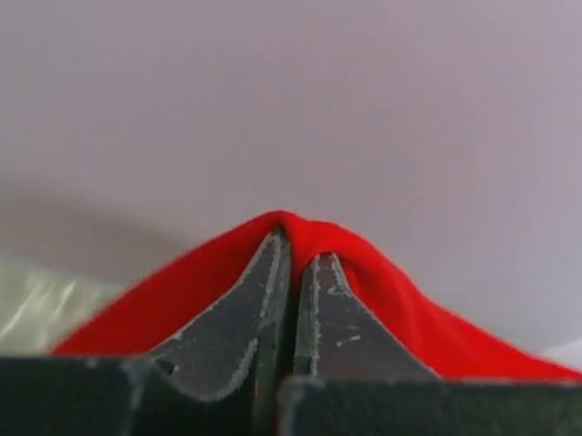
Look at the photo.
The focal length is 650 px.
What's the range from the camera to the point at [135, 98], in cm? Roughly 37.6cm
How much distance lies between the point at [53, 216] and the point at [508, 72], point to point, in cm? Roughly 33.2cm
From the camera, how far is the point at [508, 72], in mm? Roughly 375mm
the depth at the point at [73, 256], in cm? Roughly 54.2cm
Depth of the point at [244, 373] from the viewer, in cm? Roughly 7.4cm
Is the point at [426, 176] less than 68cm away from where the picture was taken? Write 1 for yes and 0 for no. 1
